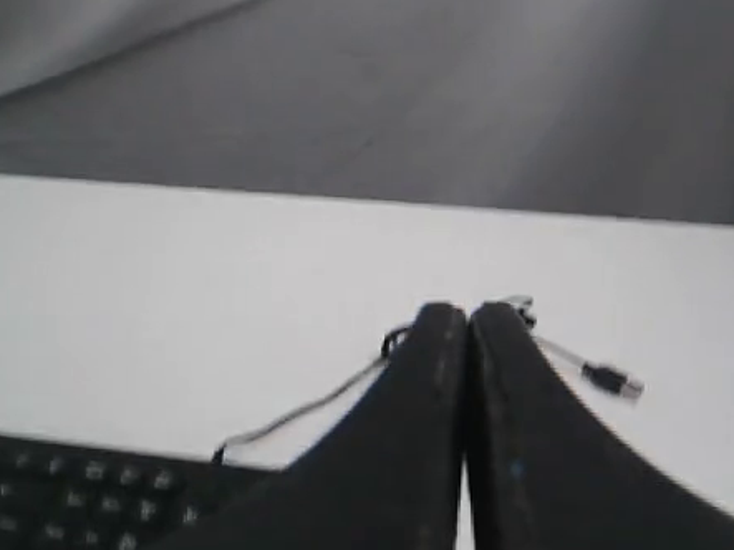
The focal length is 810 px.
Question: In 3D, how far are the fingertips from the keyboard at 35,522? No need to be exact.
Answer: 0.39 m

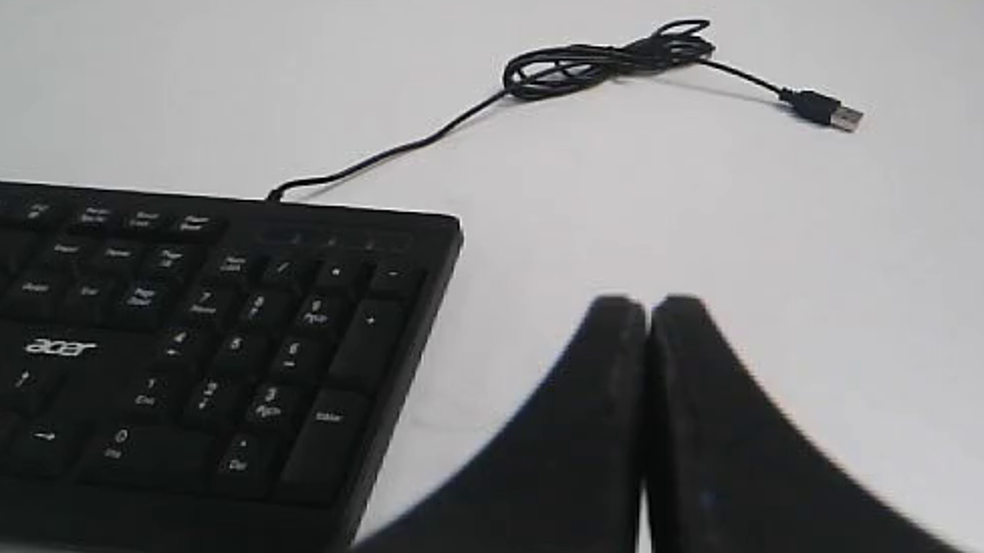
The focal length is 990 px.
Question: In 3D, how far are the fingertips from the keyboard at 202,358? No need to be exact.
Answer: 0.25 m

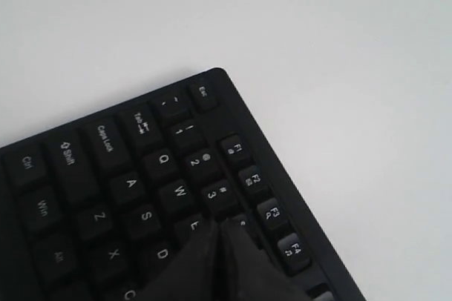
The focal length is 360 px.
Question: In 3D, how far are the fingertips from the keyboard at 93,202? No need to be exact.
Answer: 0.08 m

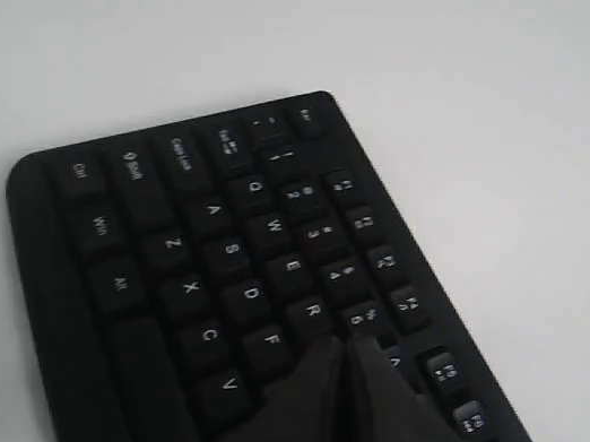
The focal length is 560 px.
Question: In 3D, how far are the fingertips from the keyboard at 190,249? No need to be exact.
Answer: 0.11 m

